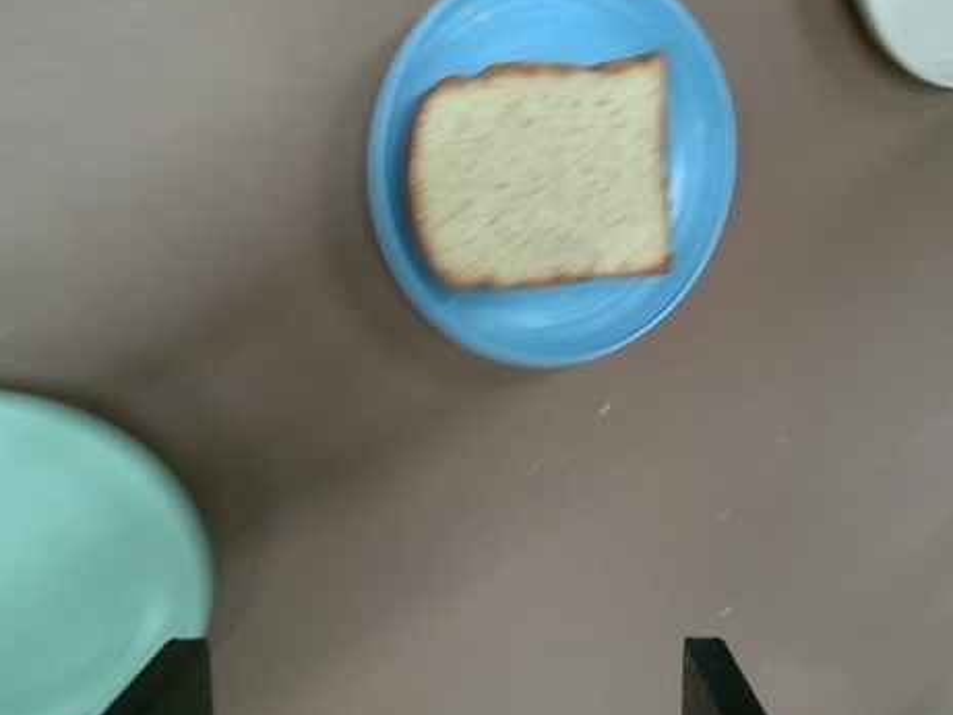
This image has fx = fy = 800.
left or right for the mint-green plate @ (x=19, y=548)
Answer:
For the mint-green plate @ (x=19, y=548), it's left.
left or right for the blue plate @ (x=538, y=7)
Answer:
For the blue plate @ (x=538, y=7), it's right.
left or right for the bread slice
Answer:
For the bread slice, it's right.
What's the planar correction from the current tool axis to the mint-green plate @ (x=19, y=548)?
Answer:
Shift 20.7 cm to the left and 4.3 cm down.
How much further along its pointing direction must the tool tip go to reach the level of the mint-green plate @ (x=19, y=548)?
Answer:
19.0 cm.
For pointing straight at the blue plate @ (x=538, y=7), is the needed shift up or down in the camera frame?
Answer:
In the picture, up.
